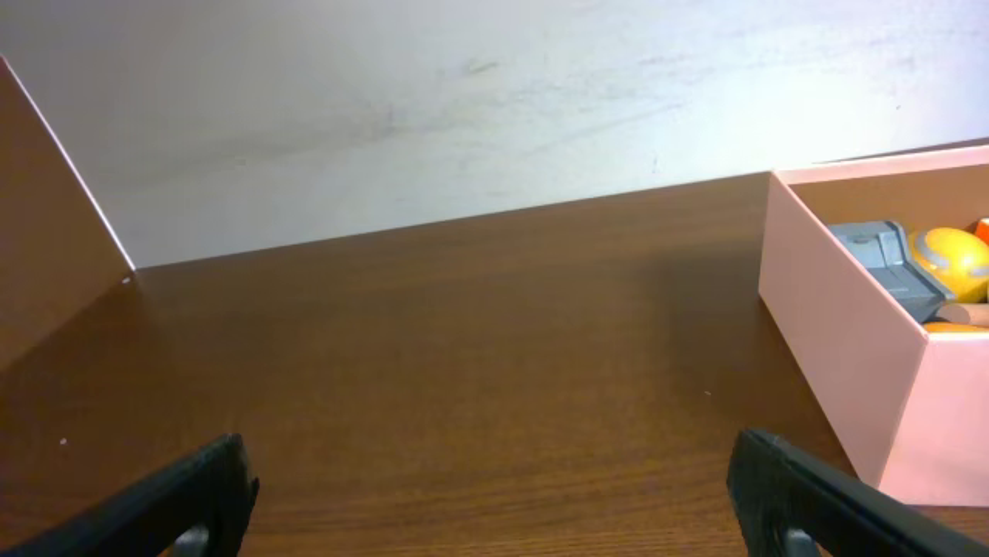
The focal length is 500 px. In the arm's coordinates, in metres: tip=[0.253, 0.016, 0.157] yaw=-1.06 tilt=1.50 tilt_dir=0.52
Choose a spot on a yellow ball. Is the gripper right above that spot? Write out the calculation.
Yellow ball: at (949, 249)
Where the gripper would land: below the picture
Gap right in the picture ~ 0.268 m
Gap up in the picture ~ 0.212 m
Picture right, in the arm's axes = (cos(yaw), sin(yaw)) = (cos(-1.06), sin(-1.06)) = (0.489, -0.872)
Picture up, in the arm's axes = (-sin(yaw), cos(yaw)) = (0.872, 0.489)
Move = gap right * picture right + gap up * picture up = 0.268 * (0.489, -0.872) + 0.212 * (0.872, 0.489) = (0.316, -0.130) m
New position = tip + move = (0.253, 0.016) + (0.316, -0.130) = (0.569, -0.114) m
Distance to move = sqrt(0.316**2 + (-0.130)**2) = 0.342 m
Lined up (within 0.02 m)? 0.342 >= 0.02, so no
